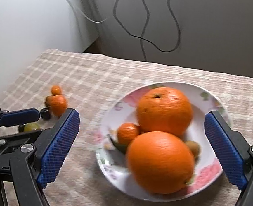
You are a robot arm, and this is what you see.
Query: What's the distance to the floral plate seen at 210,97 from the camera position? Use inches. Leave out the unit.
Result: 9.3
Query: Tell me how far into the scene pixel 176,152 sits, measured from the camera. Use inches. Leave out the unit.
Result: 6.3
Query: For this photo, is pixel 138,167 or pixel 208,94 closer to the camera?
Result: pixel 138,167
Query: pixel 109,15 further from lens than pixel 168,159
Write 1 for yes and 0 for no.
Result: 1
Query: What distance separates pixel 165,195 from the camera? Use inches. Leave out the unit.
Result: 6.8
